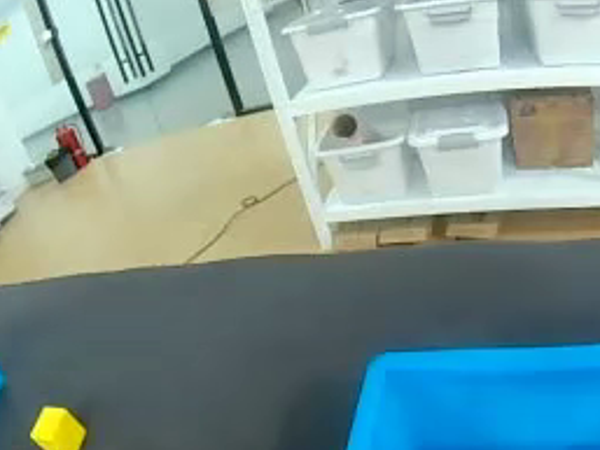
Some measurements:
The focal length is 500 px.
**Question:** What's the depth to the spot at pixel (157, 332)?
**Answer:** About 43.1 centimetres.

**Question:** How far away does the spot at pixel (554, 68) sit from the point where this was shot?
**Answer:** Maybe 116.8 centimetres.

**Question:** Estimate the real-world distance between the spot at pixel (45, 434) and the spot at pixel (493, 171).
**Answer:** 137.8 centimetres

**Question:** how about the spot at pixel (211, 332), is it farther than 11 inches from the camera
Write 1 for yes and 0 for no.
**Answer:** 1

